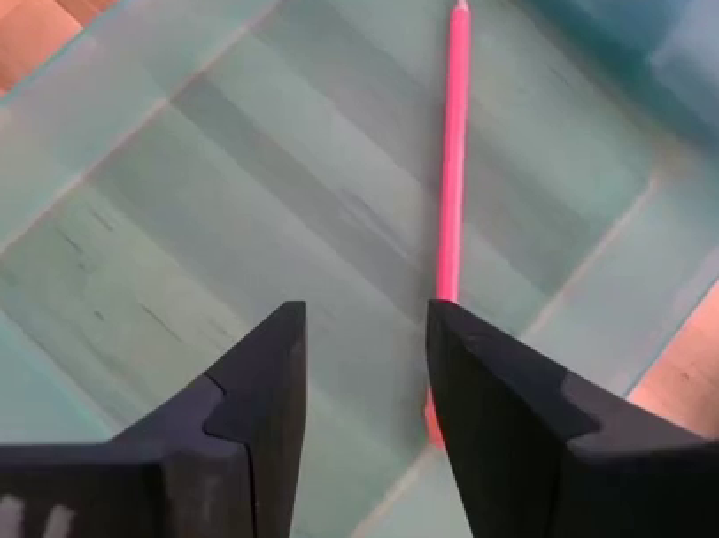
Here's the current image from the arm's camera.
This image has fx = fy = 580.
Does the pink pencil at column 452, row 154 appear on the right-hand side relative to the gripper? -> yep
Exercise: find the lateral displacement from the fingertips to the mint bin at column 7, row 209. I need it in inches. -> Around 5.0 inches left.
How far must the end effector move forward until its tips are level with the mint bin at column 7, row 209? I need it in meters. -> Looks like 0.106 meters.
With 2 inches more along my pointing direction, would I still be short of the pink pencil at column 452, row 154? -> yep
